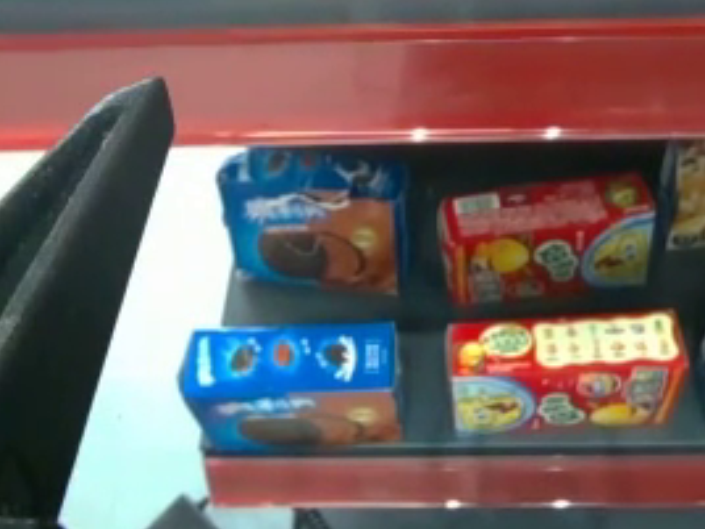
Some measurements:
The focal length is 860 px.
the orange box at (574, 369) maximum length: 15 cm.
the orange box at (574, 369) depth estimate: 53 cm.
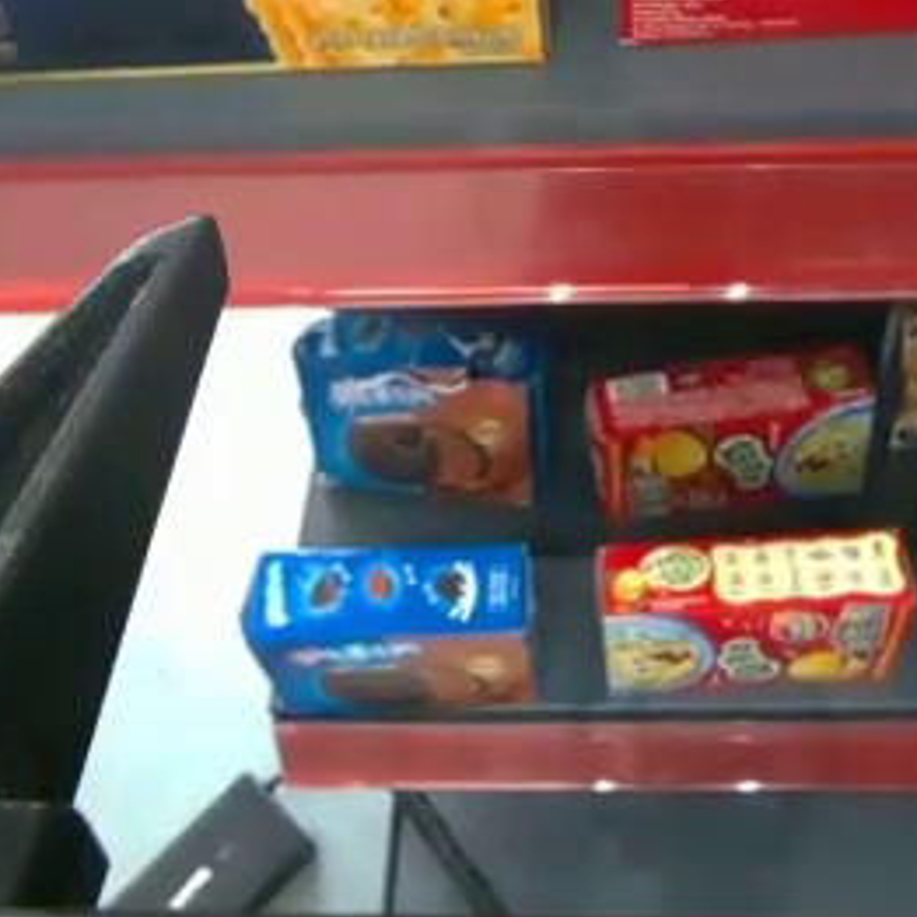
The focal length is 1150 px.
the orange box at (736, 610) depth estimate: 53 cm.
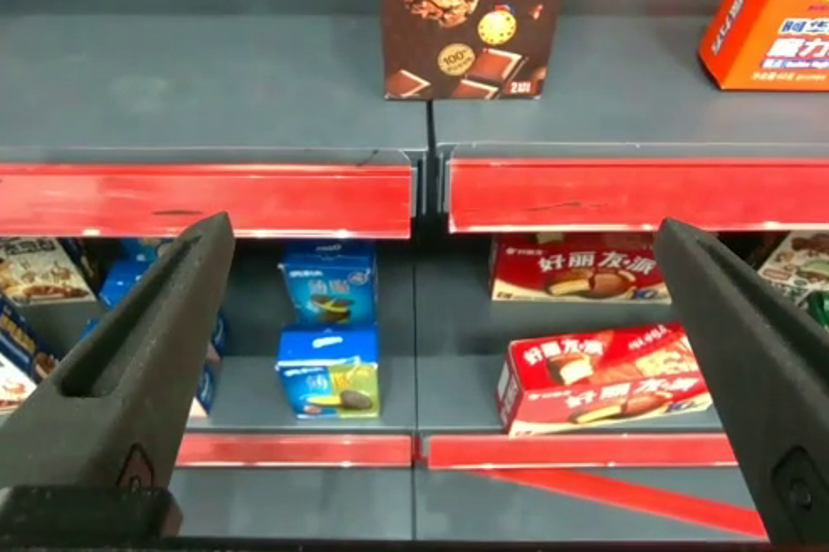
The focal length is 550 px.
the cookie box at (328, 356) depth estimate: 51 cm.
